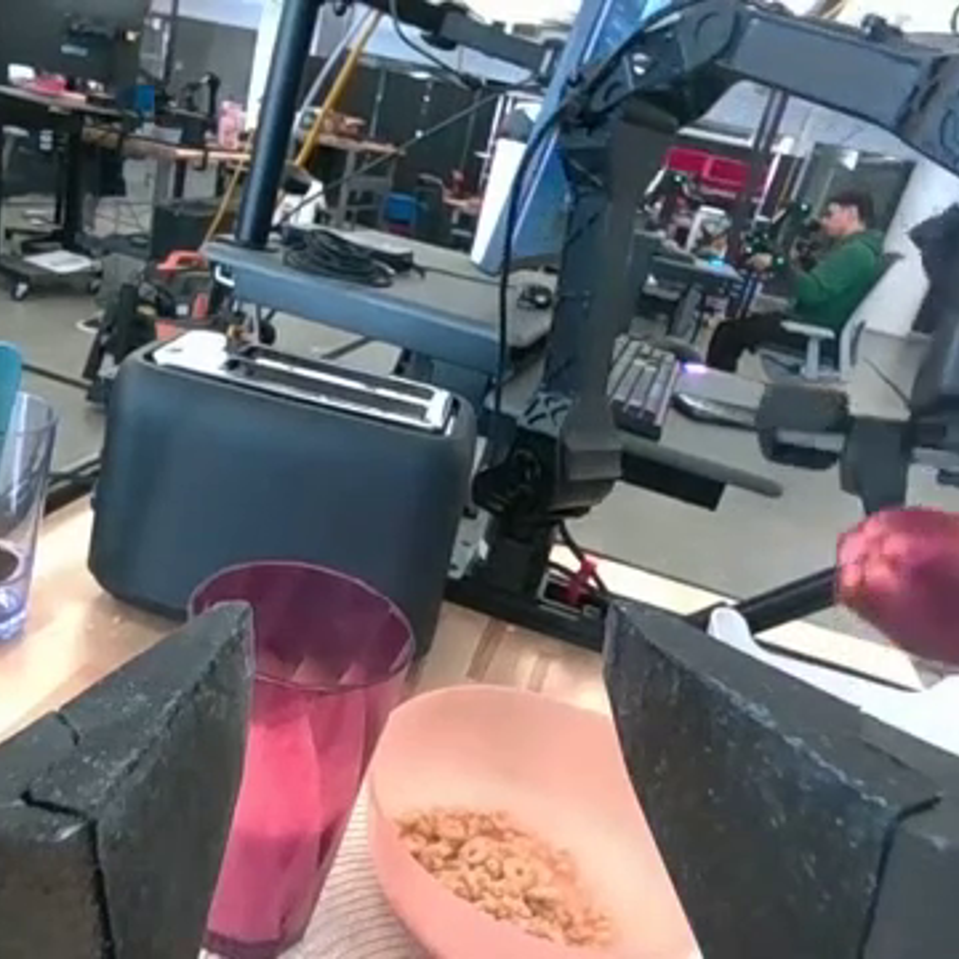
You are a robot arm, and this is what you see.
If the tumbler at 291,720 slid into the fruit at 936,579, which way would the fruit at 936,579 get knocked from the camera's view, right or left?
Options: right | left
right
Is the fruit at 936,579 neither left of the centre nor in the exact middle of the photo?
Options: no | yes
yes
